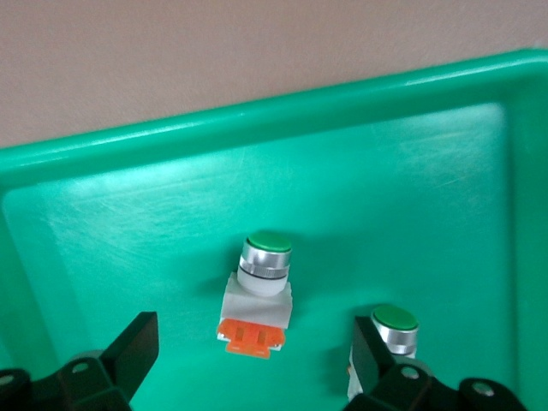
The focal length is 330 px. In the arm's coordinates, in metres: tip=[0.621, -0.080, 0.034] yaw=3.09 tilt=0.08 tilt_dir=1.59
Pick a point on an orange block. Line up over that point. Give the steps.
Orange block: pixel (252, 336)
Spot straight below the gripper: (256, 323)
Gap right in the image ~ -0.003 m
Gap up in the image ~ -0.007 m
Image right, in the arm's axes = (cos(yaw), sin(yaw)) = (cos(3.09), sin(3.09)) = (-0.999, 0.052)
Image up, in the arm's axes = (-sin(yaw), cos(yaw)) = (-0.052, -0.999)
Move = gap right * image right + gap up * image up = -0.003 * (-0.999, 0.052) + (-0.007) * (-0.052, -0.999) = (0.003, 0.007) m
New position = tip + move = (0.621, -0.080) + (0.003, 0.007) = (0.624, -0.073) m
Length of the move = sqrt(0.003**2 + 0.007**2) = 0.008 m
Lined up to begin with (within 0.02 m)? 0.008 < 0.02, so yes
